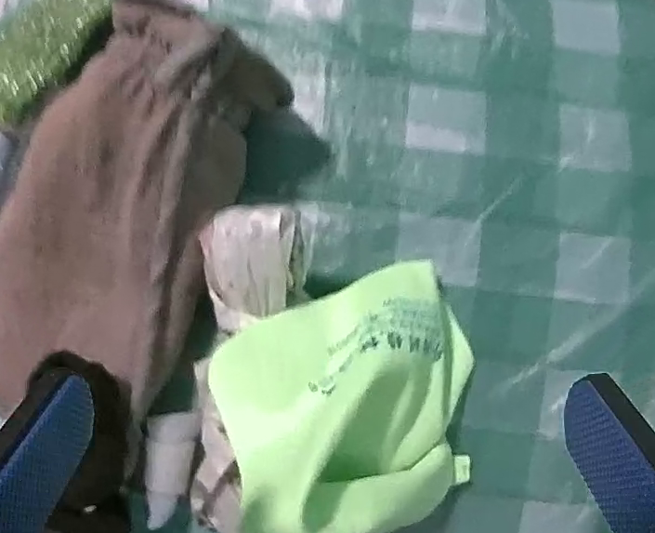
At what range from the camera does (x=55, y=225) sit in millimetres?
216

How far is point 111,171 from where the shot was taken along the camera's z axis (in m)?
0.213

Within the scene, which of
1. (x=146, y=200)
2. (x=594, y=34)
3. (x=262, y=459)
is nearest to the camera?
(x=262, y=459)

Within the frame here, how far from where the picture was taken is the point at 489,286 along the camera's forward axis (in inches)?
9.27

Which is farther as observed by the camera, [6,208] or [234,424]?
[6,208]

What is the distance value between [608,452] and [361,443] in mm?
104

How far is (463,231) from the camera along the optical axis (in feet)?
0.785

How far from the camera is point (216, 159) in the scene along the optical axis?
21.9 cm

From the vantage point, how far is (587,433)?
10.1cm

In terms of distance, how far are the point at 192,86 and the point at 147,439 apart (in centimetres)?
14.6

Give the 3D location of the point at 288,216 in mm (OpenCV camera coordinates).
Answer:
(-13, -17, 196)

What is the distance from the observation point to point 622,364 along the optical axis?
8.79 inches

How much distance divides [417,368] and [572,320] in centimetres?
7.8

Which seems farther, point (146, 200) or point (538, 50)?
point (538, 50)

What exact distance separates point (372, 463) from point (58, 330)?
0.455ft

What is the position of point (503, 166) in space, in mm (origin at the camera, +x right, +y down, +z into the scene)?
(77, -43, 241)

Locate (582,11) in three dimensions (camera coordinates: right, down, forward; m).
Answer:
(0.128, -0.125, 0.246)

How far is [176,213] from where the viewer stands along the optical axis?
0.214 metres

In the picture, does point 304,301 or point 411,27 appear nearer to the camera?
point 304,301

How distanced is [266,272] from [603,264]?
5.71 inches

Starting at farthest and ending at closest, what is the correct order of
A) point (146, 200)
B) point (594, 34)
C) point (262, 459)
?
point (594, 34) → point (146, 200) → point (262, 459)

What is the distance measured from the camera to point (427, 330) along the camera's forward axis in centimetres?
20.9

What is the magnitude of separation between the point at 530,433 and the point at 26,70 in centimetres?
27.7
